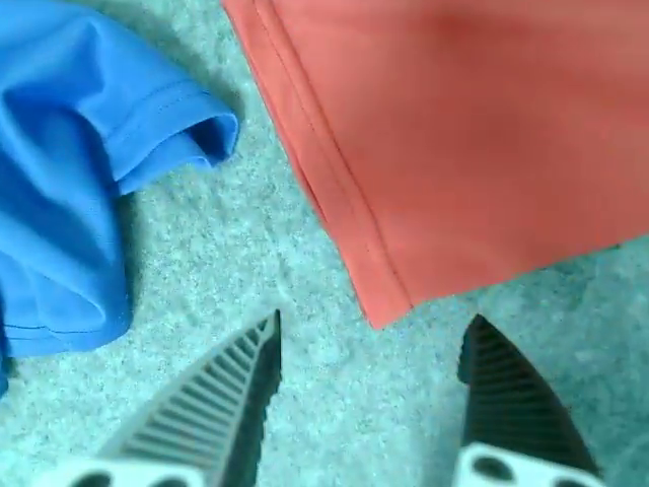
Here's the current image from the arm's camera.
The depth of the red shirt near (455,131) is 190 mm.
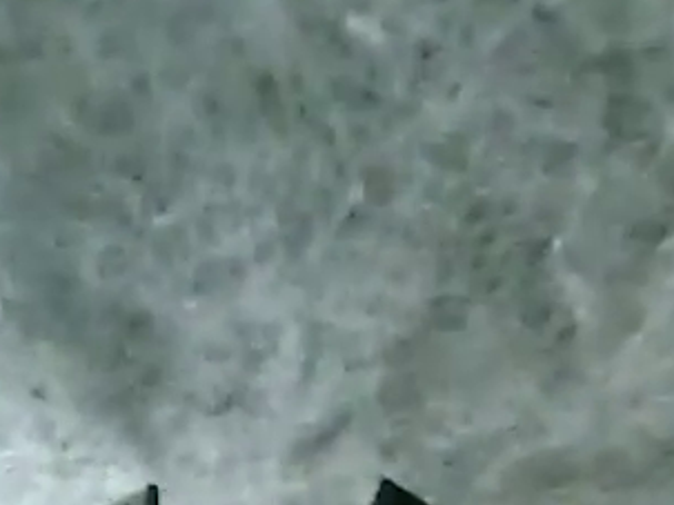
The depth of the spot at pixel (96,466) is 121 mm.
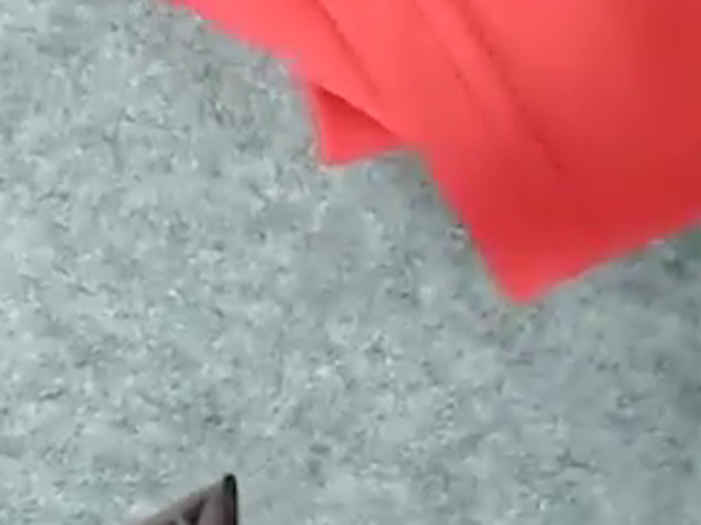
The depth of the spot at pixel (88,324) is 200 mm.
